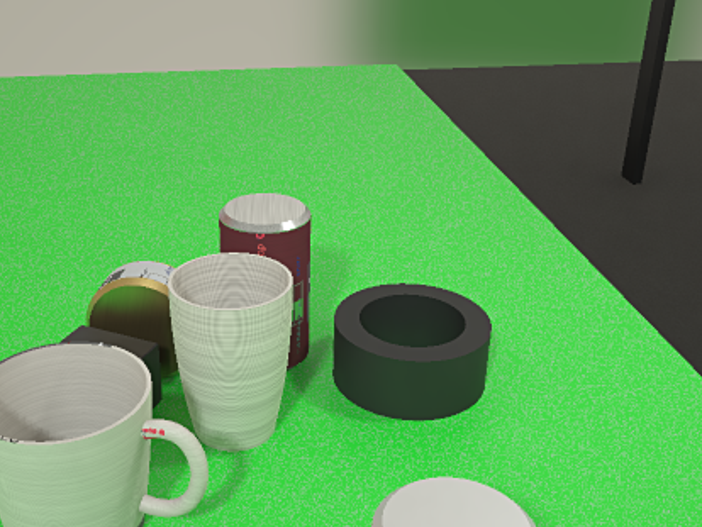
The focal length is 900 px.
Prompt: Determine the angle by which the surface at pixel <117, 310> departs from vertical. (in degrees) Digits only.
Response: 0

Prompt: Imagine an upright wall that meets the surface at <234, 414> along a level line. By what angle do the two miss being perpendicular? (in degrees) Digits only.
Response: 81

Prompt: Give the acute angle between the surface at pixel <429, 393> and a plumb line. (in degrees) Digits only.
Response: 0

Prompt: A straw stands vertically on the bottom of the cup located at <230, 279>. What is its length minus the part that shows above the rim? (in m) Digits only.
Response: 0.109

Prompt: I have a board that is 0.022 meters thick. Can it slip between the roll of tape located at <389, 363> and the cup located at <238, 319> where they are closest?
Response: Yes

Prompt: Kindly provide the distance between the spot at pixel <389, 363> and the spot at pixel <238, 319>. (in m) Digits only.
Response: 0.126

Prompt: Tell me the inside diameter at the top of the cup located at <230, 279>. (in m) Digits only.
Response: 0.074

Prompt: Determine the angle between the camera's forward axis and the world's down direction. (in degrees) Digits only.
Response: 64

